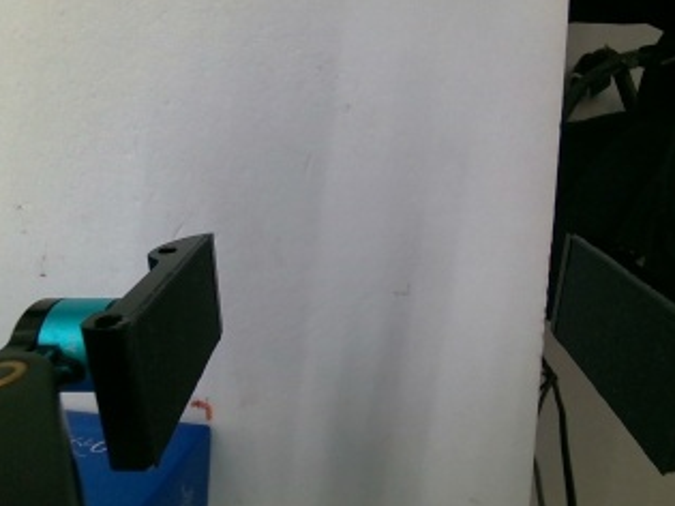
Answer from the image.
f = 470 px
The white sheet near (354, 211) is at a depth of 8 inches.
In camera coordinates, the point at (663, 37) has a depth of 13 inches.
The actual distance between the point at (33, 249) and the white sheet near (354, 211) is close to 6 inches.
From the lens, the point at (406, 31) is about 8 inches away.
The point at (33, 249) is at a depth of 8 inches.
